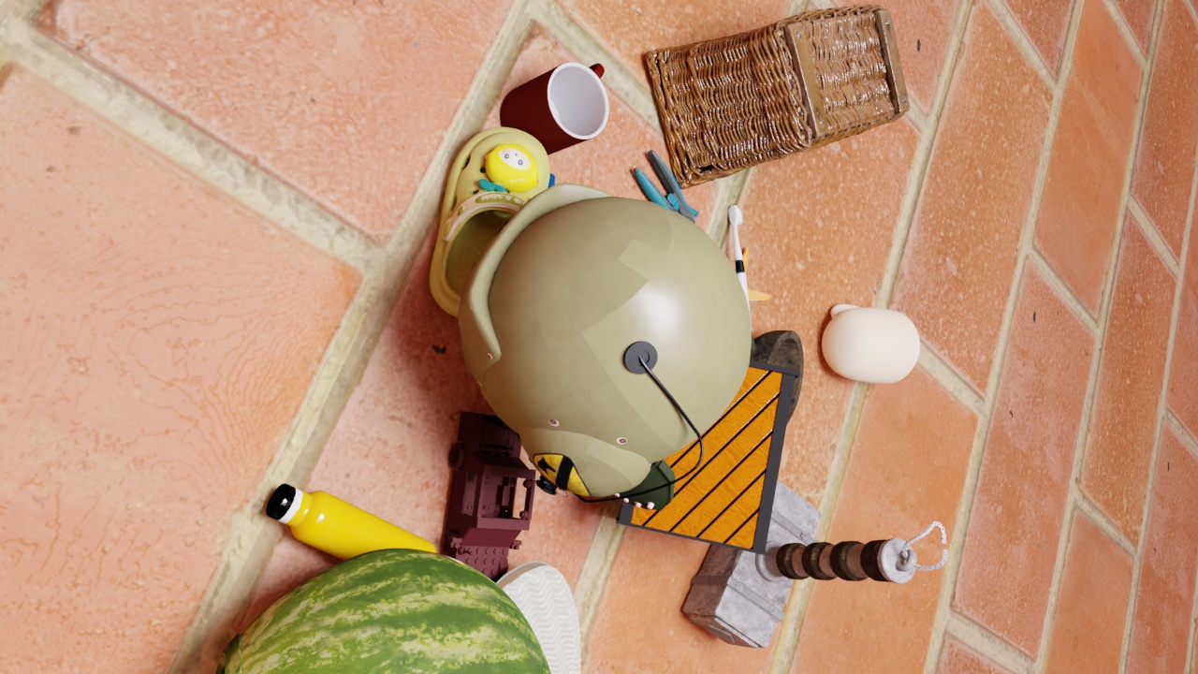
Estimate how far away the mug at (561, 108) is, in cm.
84.5
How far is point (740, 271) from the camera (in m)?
1.006
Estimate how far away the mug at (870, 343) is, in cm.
112.8
